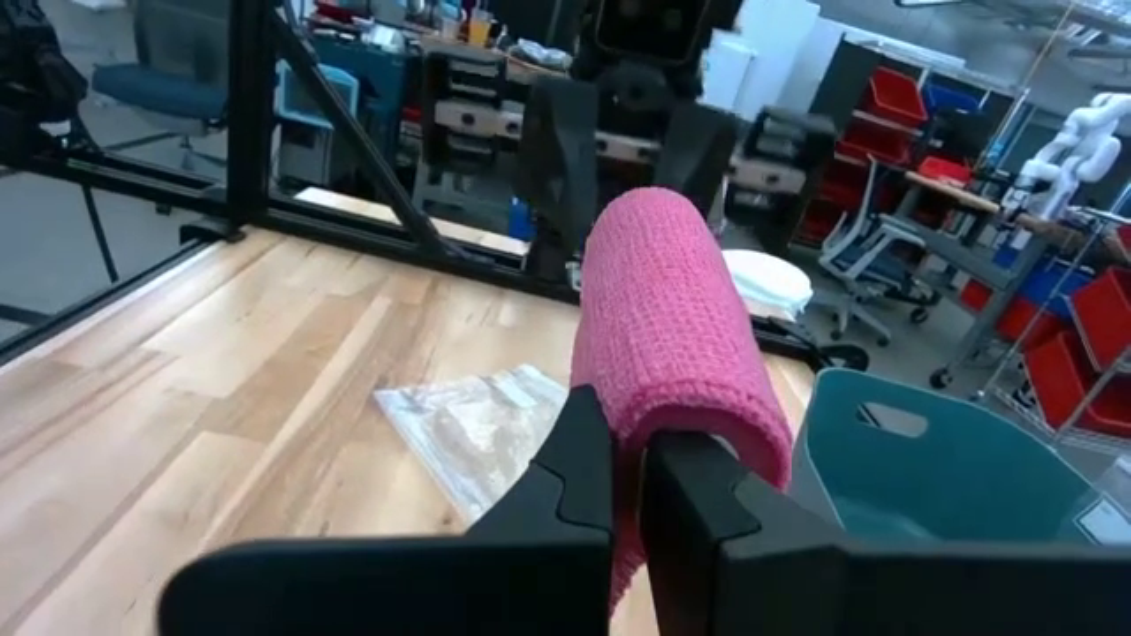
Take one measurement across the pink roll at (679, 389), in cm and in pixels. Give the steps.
Physical size ≈ 2.8 cm
Edges: (603, 403), (767, 375)
Size in pixels = √((767 - 603)² + (403 - 375)²) = 166 px
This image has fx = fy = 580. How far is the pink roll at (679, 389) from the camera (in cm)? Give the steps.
Depth = focal length × physical size / size in pixels = 580 × 2.8 / 166 = 9.8 cm
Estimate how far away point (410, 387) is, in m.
0.47
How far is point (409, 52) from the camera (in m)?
2.21
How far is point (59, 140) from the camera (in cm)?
64.0
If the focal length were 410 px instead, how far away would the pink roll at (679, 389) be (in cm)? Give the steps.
Depth = focal length × physical size / size in pixels = 410 × 2.8 / 166 = 6.9 cm
